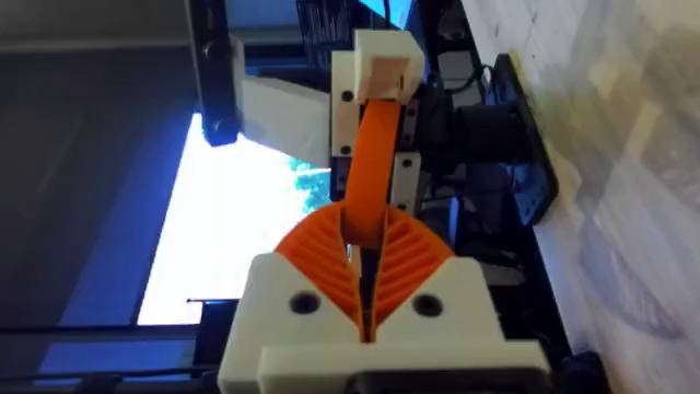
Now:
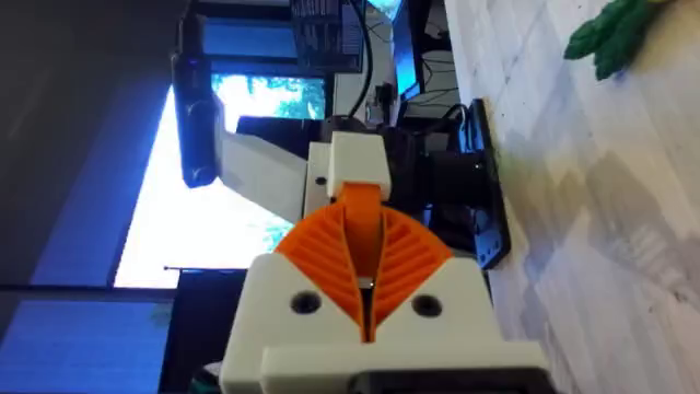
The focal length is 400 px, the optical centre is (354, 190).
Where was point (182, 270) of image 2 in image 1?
[204, 303]
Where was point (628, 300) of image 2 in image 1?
out of view
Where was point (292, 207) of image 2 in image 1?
[318, 145]
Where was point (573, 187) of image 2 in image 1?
[628, 87]
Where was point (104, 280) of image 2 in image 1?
[128, 318]
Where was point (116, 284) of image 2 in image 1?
[140, 321]
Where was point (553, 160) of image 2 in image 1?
[600, 70]
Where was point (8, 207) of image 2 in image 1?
[37, 250]
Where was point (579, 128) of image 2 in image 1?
[628, 20]
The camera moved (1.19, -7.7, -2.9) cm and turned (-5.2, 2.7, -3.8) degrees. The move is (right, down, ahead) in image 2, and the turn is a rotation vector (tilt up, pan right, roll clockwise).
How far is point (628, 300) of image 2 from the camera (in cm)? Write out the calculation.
In image 1: out of view, so can't triangulate
Estimated depth: about 23.2 cm
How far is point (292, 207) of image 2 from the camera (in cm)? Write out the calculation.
In image 1: (318, 145)
Lens distortion: small
Corrected for the turn = (318, 145) rotated by (5.2, -2.7, 3.8) degrees = (303, 104)
Parallax in y = 104 - 207 = -103 px
Pixels from centre = 104 - 190 = -86 px
Depth = (focal length * move down - pixels from centre * move ahead) / parallax = (400 * (-7.7) - (-86) * (-2.9)) / (-103) = (-3080 - 249.4) / (-103) = -3329.4 / (-103) = 32.3 cm
